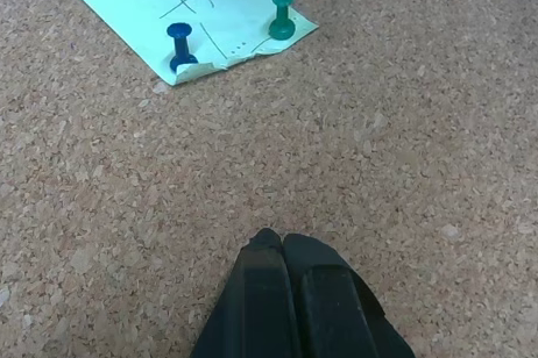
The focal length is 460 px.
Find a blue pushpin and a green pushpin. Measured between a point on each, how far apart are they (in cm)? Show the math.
Blue pushpin: pixel (178, 30), depth ~ 12.3 cm
Green pushpin: pixel (282, 28), depth ~ 13.9 cm
Difference in the image plane ~ 3.0 cm
Depth difference = 13.9 - 12.3 = 1.6 cm
Distance = sqrt(difference in the image plane**2 + depth difference**2) = sqrt(3.0**2 + 1.6**2) = 3.4 cm
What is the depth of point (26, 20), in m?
0.141
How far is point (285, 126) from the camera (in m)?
0.125
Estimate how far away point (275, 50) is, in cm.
13.9
